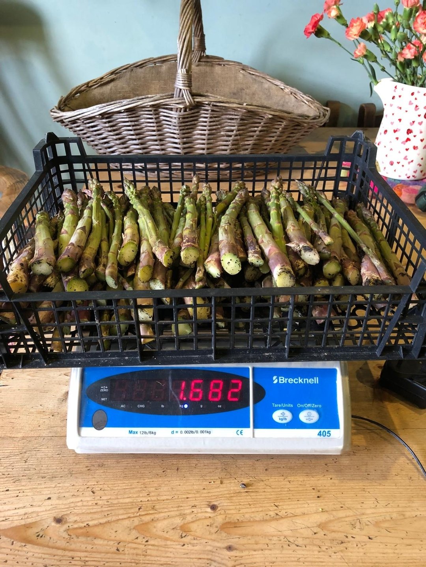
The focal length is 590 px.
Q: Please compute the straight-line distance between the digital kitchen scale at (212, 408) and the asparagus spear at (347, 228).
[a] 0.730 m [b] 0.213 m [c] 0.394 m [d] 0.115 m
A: [b] 0.213 m
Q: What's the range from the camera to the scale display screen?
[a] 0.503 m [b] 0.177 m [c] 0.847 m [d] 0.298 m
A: [a] 0.503 m
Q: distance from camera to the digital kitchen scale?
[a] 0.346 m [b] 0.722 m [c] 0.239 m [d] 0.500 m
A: [d] 0.500 m
